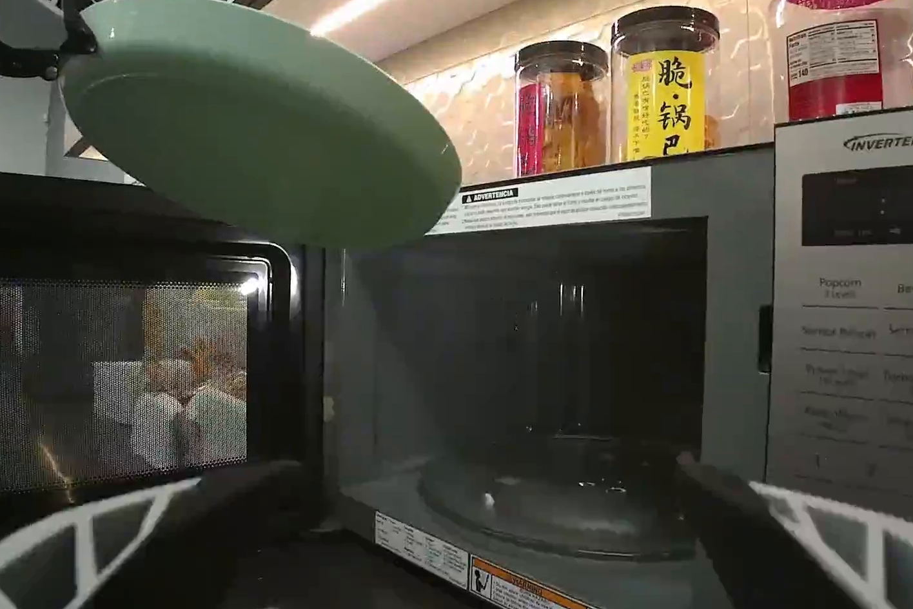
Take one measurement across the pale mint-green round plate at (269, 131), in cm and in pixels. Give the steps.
Physical span ≈ 15.9 cm
Edge pixels: (68, 59), (457, 188)
Apparent span = sqrt((457 - 68)^2 + (188 - 59)^2) = 410 px
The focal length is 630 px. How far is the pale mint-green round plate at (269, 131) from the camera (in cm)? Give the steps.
Distance from the camera = focal length * physical span / apparent span = 630 * 15.9 / 410 = 24.4 cm
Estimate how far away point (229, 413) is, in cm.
51.4
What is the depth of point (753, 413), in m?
0.30
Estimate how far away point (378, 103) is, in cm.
22.5
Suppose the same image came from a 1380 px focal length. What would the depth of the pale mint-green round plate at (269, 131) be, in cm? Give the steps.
Distance from the camera = focal length * physical span / apparent span = 1380 * 15.9 / 410 = 53.5 cm
